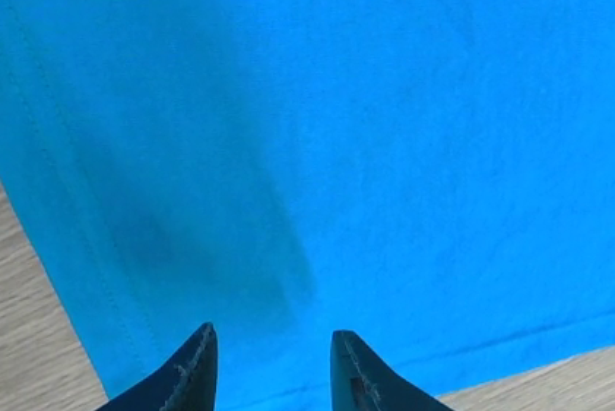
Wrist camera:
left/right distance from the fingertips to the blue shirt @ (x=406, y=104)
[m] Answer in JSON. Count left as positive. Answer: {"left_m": -0.035}
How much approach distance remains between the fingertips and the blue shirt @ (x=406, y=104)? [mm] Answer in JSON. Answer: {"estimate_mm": 49}
